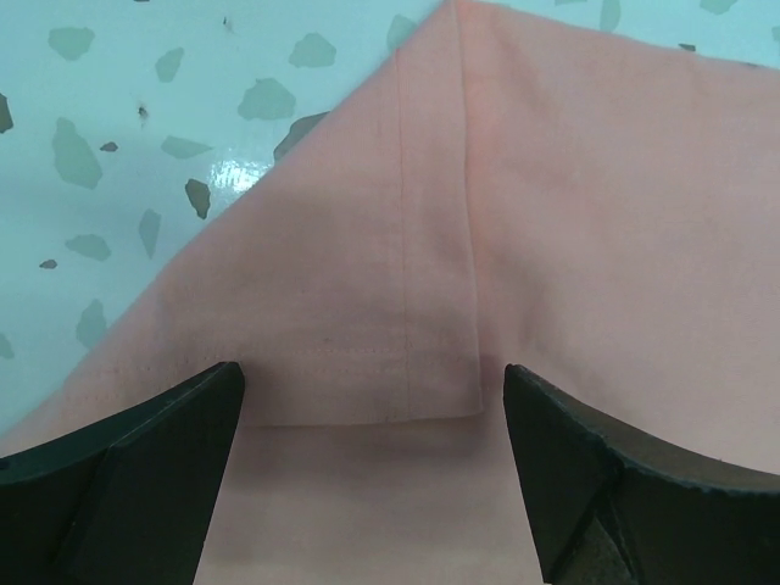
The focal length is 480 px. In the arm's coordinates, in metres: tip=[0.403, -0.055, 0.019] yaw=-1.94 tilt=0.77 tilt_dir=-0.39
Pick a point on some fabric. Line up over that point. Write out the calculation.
Fabric: at (542, 195)
Where the gripper would land: (371, 369)
Error right in the picture ≈ 0.055 m
Error up in the picture ≈ 0.057 m
Picture right, in the arm's axes = (cos(yaw), sin(yaw)) = (cos(-1.94), sin(-1.94)) = (-0.361, -0.933)
Picture up, in the arm's axes = (-sin(yaw), cos(yaw)) = (0.933, -0.361)
Move = error right · picture right + error up · picture up = 0.055 · (-0.361, -0.933) + 0.057 · (0.933, -0.361) = (0.033, -0.072) m
Target = tip + move = (0.403, -0.055) + (0.033, -0.072) = (0.436, -0.127) m
Distance to move = √(0.033² + (-0.072)²) = 0.079 m
Lined up already (within 0.02 m)? 0.079 ≥ 0.02, so no
